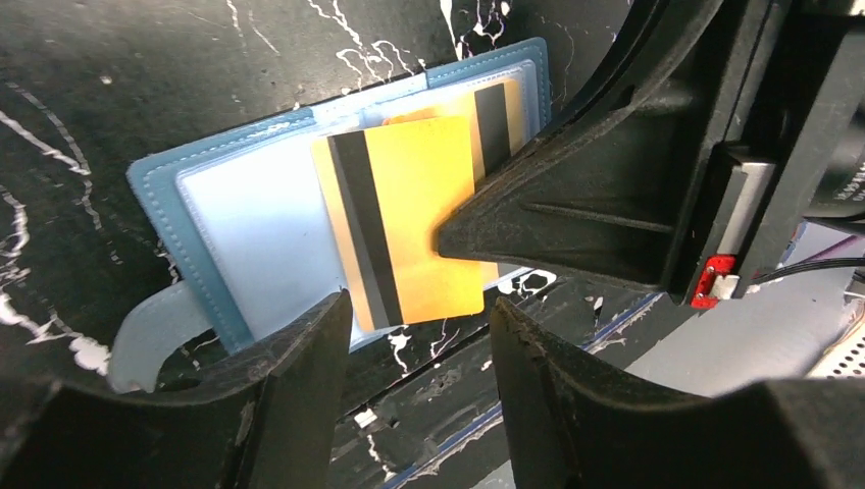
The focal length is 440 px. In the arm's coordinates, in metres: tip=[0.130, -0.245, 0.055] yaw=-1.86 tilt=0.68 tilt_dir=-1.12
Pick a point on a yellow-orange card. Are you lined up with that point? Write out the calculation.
Yellow-orange card: pixel (395, 168)
Going straight down, the gripper lands at: (379, 266)
Offset right in the picture ≈ 0.006 m
Offset up in the picture ≈ 0.038 m
Picture right, in the arm's axes = (cos(yaw), sin(yaw)) = (cos(-1.86), sin(-1.86)) = (-0.285, -0.958)
Picture up, in the arm's axes = (-sin(yaw), cos(yaw)) = (0.958, -0.285)
Move = offset right * picture right + offset up * picture up = 0.006 * (-0.285, -0.958) + 0.038 * (0.958, -0.285) = (0.035, -0.017) m
Target = tip + move = (0.130, -0.245) + (0.035, -0.017) = (0.165, -0.262) m
Length of the move = sqrt(0.035^2 + (-0.017)^2) = 0.039 m
Lined up (within 0.02 m)? 0.039 >= 0.02, so no
